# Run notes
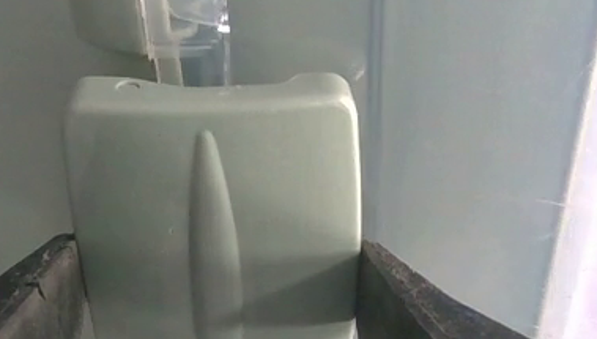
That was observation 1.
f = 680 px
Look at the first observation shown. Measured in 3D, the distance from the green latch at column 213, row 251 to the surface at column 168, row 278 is 0.4 inches.
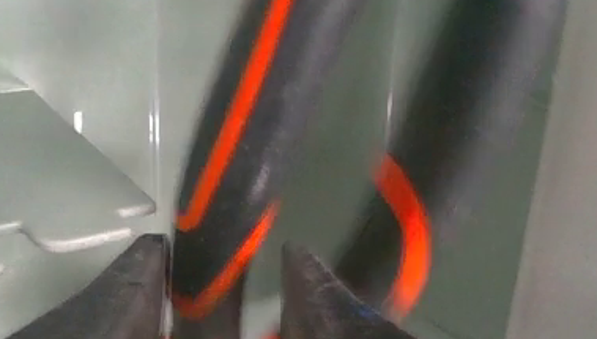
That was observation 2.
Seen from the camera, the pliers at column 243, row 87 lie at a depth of 4.3 inches.
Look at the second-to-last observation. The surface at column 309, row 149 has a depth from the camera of 5.1 inches.
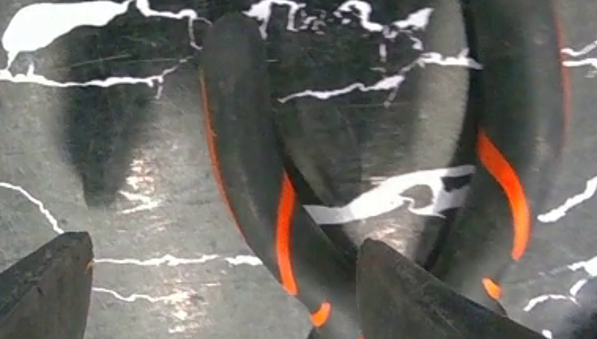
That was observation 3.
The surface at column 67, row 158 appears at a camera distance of 5.8 inches.
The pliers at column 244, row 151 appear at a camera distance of 5.5 inches.
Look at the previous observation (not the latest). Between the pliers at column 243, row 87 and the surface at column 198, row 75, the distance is 5.6 inches.
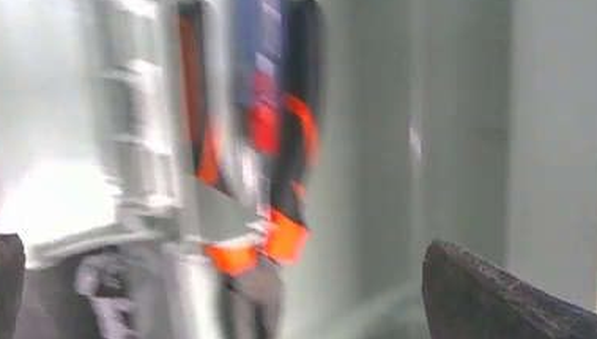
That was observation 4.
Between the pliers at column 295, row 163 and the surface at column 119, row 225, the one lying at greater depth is the pliers at column 295, row 163.
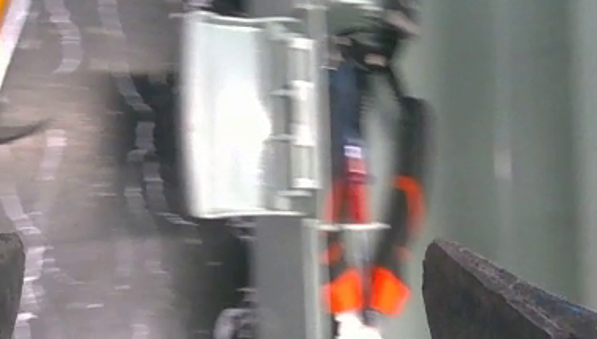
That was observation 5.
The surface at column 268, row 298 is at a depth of 14.3 inches.
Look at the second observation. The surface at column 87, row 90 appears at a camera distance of 8.7 inches.
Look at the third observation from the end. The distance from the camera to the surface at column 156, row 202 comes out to 6.1 inches.
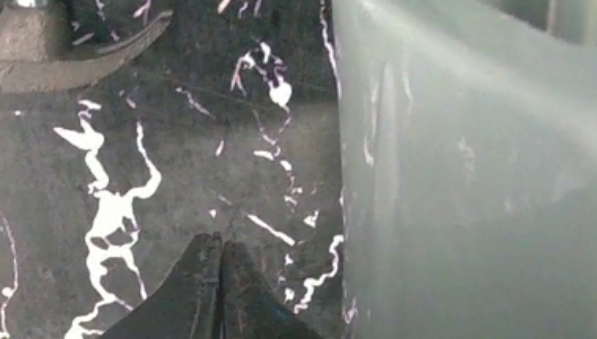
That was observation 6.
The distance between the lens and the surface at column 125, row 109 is 7.3 inches.
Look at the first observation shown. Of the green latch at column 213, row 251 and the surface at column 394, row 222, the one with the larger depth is the surface at column 394, row 222.
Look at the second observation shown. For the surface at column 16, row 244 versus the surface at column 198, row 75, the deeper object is the surface at column 198, row 75.
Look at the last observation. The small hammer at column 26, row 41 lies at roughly 6.1 inches from the camera.
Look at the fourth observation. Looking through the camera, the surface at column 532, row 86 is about 10.5 inches away.
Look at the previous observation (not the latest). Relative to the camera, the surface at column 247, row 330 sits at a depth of 15.7 inches.
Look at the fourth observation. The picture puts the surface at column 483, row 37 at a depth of 14.4 inches.
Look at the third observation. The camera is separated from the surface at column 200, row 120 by 5.7 inches.
